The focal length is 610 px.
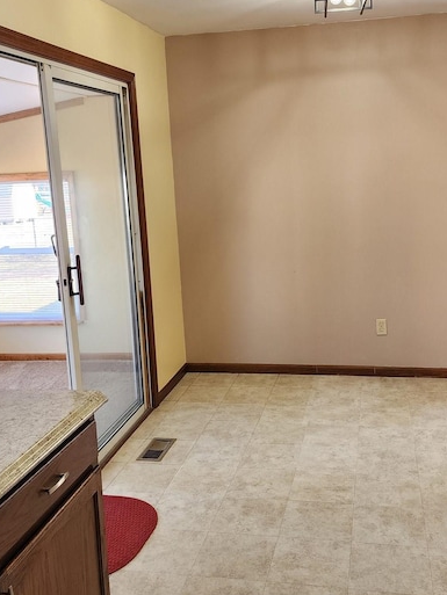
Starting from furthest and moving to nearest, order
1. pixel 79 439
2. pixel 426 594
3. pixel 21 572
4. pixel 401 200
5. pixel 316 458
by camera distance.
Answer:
pixel 401 200 → pixel 316 458 → pixel 426 594 → pixel 79 439 → pixel 21 572

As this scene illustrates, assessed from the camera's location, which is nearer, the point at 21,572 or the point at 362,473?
the point at 21,572

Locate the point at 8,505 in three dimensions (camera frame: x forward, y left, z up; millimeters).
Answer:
(1402, 479, -463)

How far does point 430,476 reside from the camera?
308cm

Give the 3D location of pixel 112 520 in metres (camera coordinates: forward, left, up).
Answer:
(2.86, 0.51, -1.02)

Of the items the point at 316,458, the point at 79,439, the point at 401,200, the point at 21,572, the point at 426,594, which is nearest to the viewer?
the point at 21,572

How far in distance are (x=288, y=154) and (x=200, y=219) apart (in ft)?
2.63

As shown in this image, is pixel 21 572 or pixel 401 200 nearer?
pixel 21 572

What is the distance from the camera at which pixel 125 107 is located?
12.2 feet

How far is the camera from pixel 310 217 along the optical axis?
14.3ft

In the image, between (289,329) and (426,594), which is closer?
(426,594)

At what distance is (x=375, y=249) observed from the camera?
4.29 meters

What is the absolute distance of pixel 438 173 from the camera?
13.4ft

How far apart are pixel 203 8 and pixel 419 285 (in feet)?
7.59

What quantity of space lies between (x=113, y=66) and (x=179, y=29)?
872 millimetres

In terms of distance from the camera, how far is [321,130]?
13.8 ft

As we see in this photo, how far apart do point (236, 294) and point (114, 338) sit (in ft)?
3.99

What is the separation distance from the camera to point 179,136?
176 inches

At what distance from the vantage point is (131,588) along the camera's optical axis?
240cm

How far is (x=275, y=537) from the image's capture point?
2658mm

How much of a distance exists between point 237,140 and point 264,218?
0.59 meters

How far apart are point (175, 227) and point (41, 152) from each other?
60.0 inches

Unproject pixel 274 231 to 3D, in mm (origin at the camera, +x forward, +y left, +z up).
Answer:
(4428, -372, 481)
